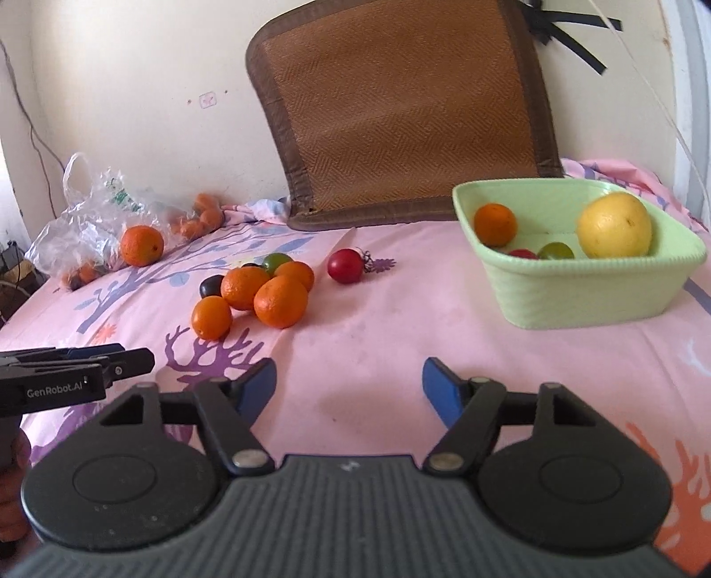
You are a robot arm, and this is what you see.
Operator: If a line-scan sensor read this frame column by column starting from the right edge, which would it capture first, the red tomato at column 346, row 266 or the green tomato at column 554, row 251?
Robot: the green tomato
Operator: Measuring each object's horizontal distance from the right edge of the image, which is farther, the green tomato at column 554, row 251 or the red tomato at column 346, row 266?
Robot: the red tomato
Operator: Which way, right or left, should the plastic bag at column 75, row 249 be pushed, as seen from the camera, to bring it to the middle of the picture?
Robot: right
Operator: The green basket at column 581, row 291 would fall on which page of a book spread, right or left, if the image is printed as-is?
Robot: right
